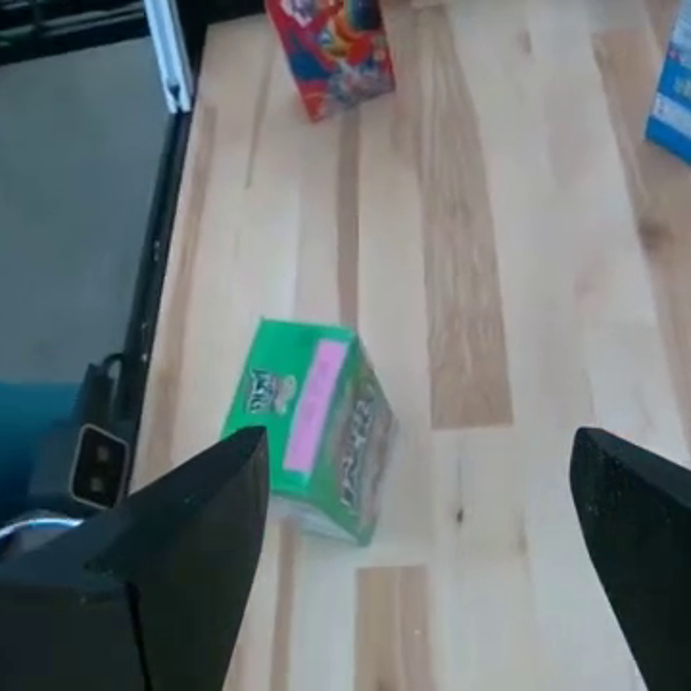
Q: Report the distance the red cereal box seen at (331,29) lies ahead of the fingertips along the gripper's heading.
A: 15.3 in.
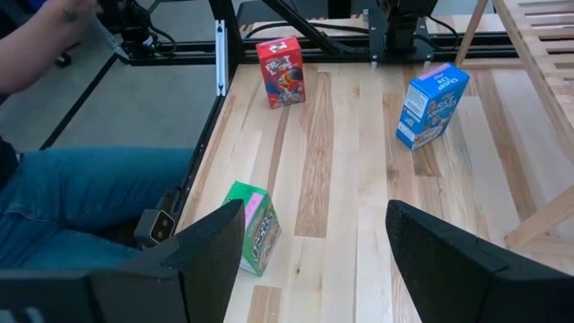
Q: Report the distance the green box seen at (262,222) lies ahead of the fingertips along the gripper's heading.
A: 8.1 in.
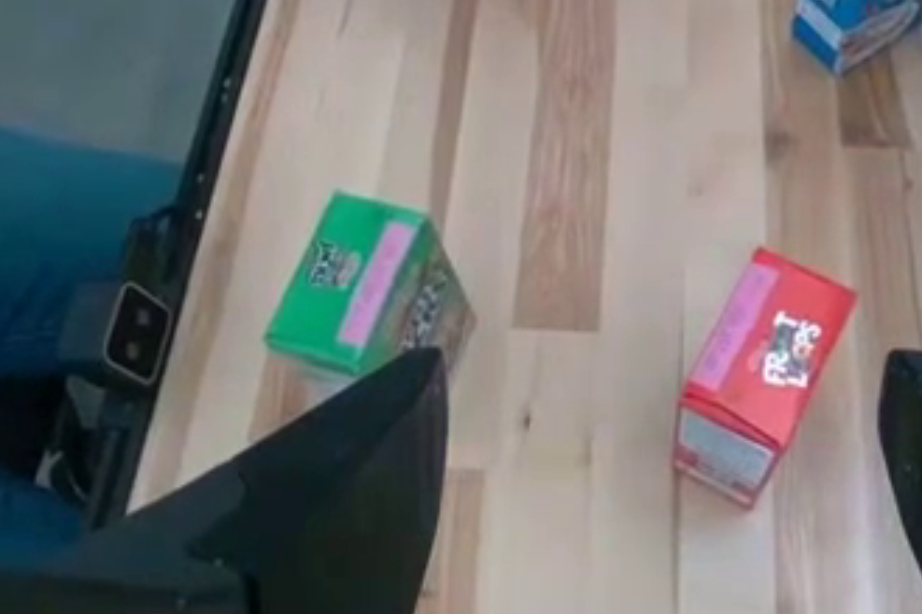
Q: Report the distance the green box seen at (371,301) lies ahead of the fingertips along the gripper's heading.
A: 9.3 in.
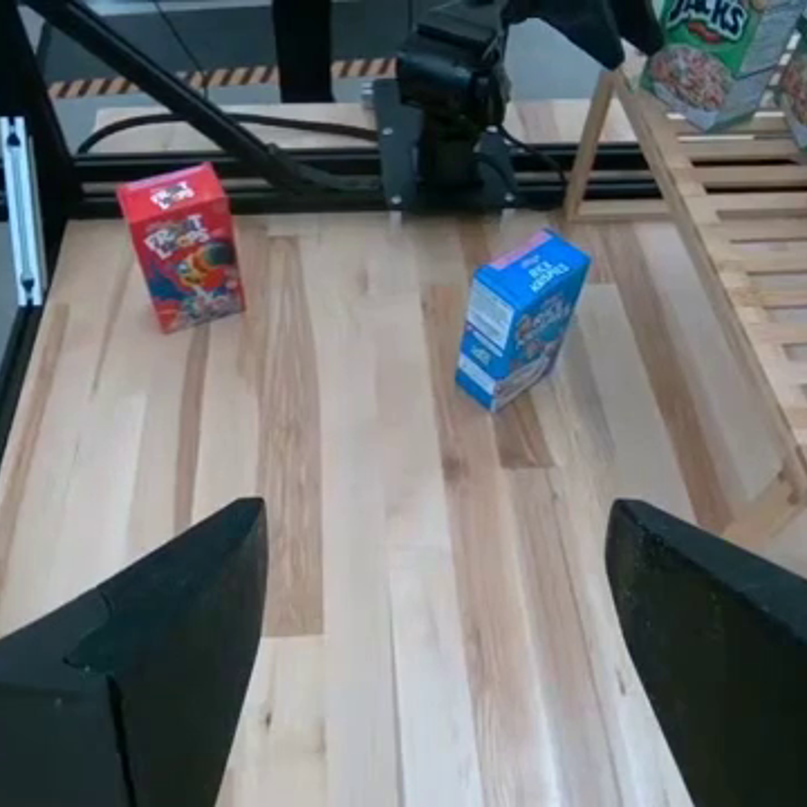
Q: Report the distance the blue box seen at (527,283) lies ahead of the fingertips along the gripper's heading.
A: 15.1 in.
